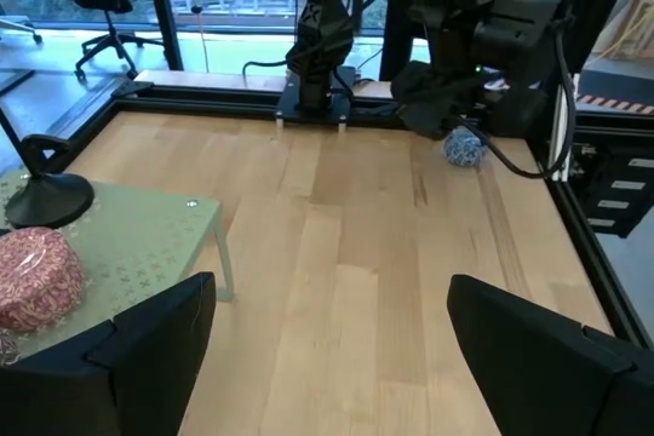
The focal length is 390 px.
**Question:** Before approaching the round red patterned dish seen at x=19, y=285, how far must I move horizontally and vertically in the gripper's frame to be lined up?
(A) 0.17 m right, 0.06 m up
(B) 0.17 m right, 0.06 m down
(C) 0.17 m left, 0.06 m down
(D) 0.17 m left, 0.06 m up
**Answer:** C

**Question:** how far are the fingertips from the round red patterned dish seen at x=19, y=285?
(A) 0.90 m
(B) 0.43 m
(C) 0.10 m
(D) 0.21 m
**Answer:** D

